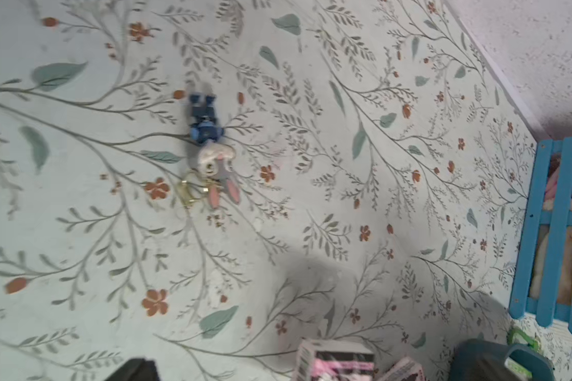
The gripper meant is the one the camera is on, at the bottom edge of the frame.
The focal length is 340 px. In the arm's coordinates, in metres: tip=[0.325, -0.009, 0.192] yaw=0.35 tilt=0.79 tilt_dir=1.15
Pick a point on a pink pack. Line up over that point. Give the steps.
Pink pack: at (332, 372)
Spot straight below the gripper: (171, 271)
Error right in the image ≈ 0.091 m
Error up in the image ≈ -0.064 m
Image right, in the arm's axes = (cos(yaw), sin(yaw)) = (cos(0.35), sin(0.35)) = (0.939, 0.343)
Image up, in the arm's axes = (-sin(yaw), cos(yaw)) = (-0.343, 0.939)
Move = error right * image right + error up * image up = 0.091 * (0.939, 0.343) + (-0.064) * (-0.343, 0.939) = (0.107, -0.029) m
Target = tip + move = (0.325, -0.009) + (0.107, -0.029) = (0.432, -0.038) m
Length of the move = sqrt(0.107^2 + (-0.029)^2) = 0.111 m
Already lined up (within 0.02 m)? 0.111 >= 0.02, so no
